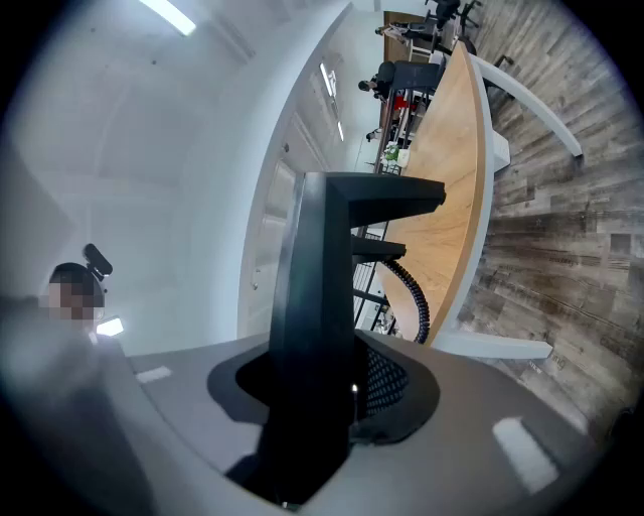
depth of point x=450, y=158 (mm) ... 305
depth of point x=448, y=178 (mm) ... 312
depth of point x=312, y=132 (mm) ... 3899
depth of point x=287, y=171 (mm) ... 3836
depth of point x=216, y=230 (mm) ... 1444
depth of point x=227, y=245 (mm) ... 1443
